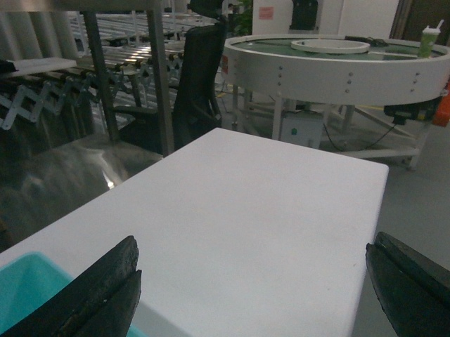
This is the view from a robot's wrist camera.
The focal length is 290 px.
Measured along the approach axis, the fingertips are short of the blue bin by 5.1 in.
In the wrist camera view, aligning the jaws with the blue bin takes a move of 8.7 in to the left and 7.0 in down.
